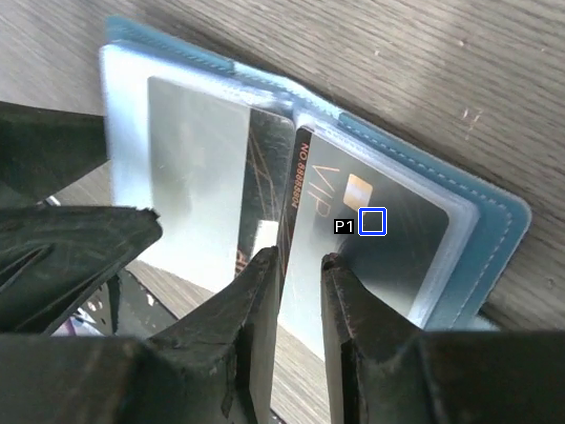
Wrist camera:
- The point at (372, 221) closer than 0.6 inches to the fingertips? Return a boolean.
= False
